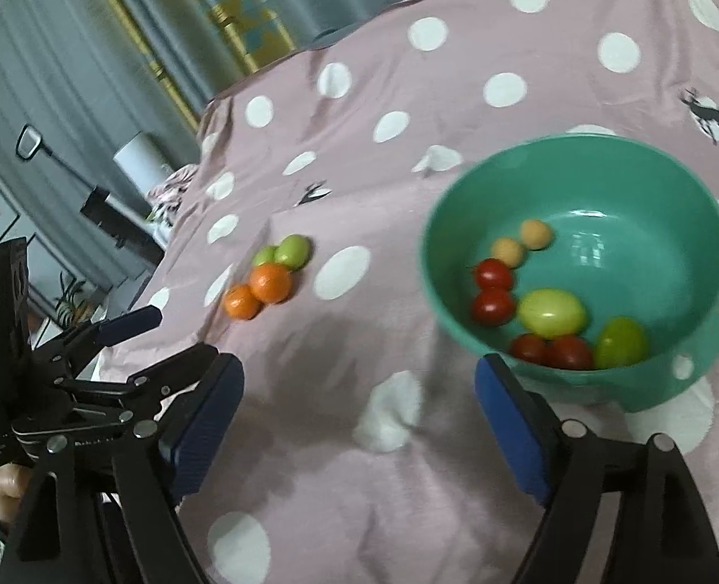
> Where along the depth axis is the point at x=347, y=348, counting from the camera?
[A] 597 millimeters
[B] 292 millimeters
B
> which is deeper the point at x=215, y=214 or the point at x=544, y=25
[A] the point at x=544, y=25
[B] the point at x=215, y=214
B
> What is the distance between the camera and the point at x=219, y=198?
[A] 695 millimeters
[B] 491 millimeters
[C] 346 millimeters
A
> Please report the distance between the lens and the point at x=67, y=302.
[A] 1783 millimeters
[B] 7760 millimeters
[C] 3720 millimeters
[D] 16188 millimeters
A
